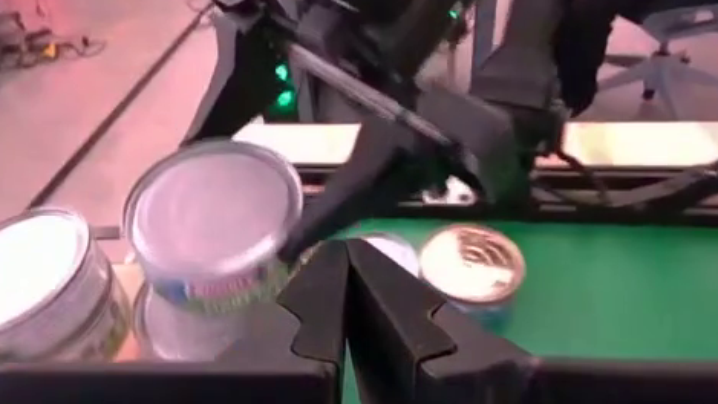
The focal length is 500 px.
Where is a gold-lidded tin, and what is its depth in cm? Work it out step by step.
Pixel: (472, 259)
Opposite edges: (427, 240), (515, 290)
Span in the image = √((515 − 427)² + (290 − 240)²) = 101 px
True span ≈ 8.5 cm
Distance from the camera = focal length × true span / span in the image = 500 × 8.5 / 101 = 42.1 cm
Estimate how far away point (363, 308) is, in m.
0.08
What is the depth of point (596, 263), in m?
0.45
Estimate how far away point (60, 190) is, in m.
2.17
